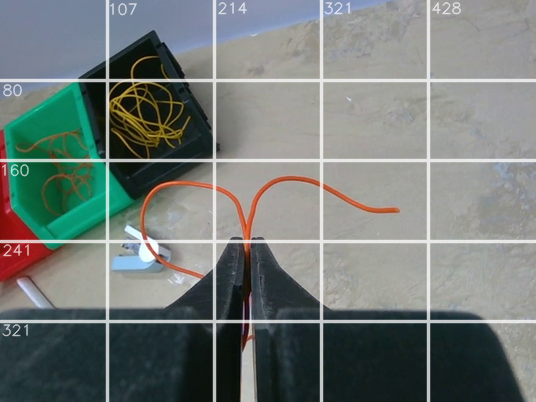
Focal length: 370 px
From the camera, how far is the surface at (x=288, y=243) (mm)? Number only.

380

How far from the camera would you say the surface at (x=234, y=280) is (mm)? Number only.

95

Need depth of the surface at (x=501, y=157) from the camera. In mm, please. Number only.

356

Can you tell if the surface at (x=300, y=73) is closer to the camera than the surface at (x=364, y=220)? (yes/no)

No

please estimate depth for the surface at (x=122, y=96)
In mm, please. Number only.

434

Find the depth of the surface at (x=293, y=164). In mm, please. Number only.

416

